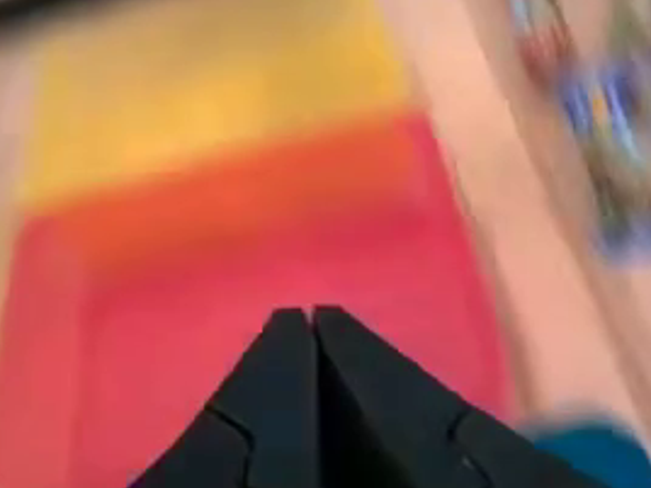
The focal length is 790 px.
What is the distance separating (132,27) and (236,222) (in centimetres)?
21.0

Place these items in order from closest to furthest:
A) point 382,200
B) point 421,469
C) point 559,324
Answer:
point 421,469, point 559,324, point 382,200

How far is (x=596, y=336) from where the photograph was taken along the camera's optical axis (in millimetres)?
424

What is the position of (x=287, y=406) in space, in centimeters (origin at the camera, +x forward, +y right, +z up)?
(7.6, -0.4, -1.5)

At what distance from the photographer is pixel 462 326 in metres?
0.44

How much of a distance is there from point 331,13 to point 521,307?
0.25m

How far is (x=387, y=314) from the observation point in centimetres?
45.7

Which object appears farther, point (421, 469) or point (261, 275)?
point (261, 275)

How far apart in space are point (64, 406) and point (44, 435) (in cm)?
3.1

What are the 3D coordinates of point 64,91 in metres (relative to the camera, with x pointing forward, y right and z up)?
(0.578, -0.201, 0.117)

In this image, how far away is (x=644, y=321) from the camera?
0.42 meters

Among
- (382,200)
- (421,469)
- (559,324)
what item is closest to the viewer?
(421,469)

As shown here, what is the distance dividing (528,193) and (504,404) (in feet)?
0.45

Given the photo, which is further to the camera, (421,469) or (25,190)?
(25,190)

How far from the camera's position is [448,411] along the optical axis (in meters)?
0.08

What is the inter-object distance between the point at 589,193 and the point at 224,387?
43.0 centimetres

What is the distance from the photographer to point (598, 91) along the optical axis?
503 millimetres

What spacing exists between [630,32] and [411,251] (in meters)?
0.21

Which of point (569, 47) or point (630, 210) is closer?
point (630, 210)

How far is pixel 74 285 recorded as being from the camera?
51.8 centimetres

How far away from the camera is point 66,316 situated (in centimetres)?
50.2

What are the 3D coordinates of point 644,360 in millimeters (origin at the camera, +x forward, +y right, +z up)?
(411, 155, -56)

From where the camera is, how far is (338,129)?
0.46 m
